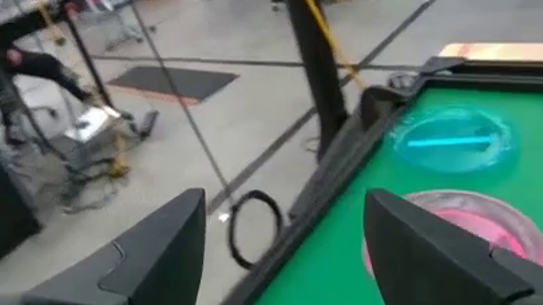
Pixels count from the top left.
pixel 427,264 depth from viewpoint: 79 mm.
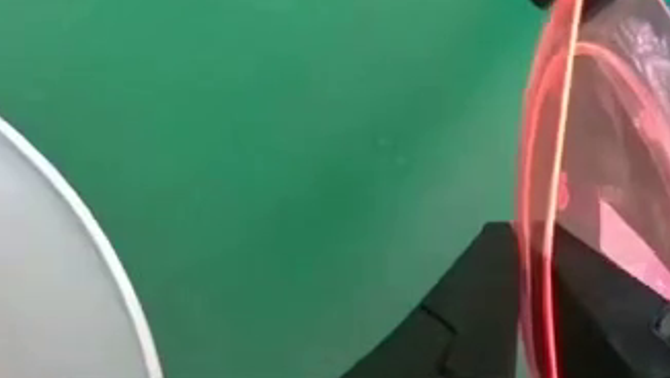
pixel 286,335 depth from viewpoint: 199 mm.
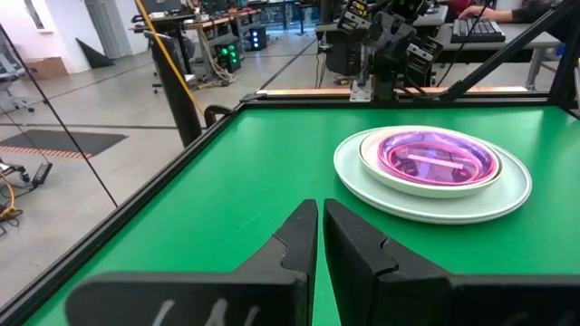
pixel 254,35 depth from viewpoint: 5771 mm.
